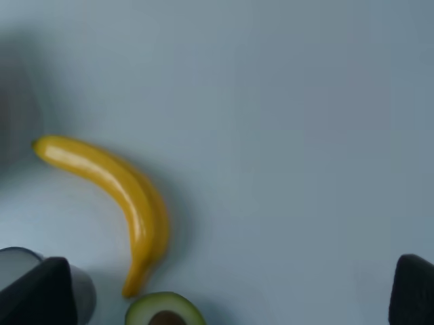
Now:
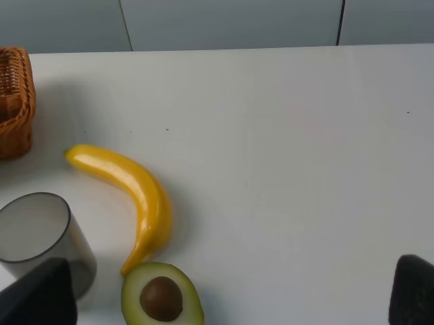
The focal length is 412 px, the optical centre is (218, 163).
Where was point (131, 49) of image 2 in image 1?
out of view
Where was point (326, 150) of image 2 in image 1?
[346, 116]
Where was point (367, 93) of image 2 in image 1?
[398, 23]
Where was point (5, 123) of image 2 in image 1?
out of view
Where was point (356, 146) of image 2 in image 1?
[383, 107]
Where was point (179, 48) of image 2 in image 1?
out of view
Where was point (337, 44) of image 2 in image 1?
out of view
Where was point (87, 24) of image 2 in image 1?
out of view
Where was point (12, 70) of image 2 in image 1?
out of view
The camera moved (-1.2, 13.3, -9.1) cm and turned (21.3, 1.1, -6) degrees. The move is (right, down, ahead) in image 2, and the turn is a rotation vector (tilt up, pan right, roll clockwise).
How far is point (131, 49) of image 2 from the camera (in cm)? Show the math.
Same point in image 1: out of view, so can't triangulate
Estimated depth ≈ 74.3 cm
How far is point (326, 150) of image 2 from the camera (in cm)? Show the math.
Same point in image 1: (346, 116)
Lens distortion: small
With the camera's turn undone = (346, 116) rotated by (-21.3, -1.1, 6) degrees = (338, 285)
Parallax in y = 285 - 150 = 135 px
Pixels from centre = 285 - 163 = 122 px
Depth = (focal length × move down - pixels from centre × move ahead) / parallax = (412 × 13.3 - 122 × (-9.1)) / 135 = (5479.6 - (-1110.2)) / 135 = 6589.8 / 135 = 48.8 cm
